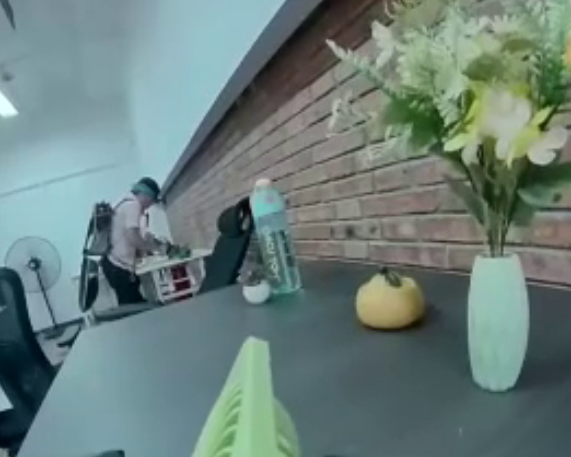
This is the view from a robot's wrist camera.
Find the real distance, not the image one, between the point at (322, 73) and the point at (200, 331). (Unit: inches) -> 29.9 in
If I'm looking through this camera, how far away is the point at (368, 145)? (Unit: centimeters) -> 84.4 cm
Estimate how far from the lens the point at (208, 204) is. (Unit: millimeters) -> 2304 mm
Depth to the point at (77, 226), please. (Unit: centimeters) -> 392.4 cm
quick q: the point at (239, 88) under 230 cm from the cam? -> yes
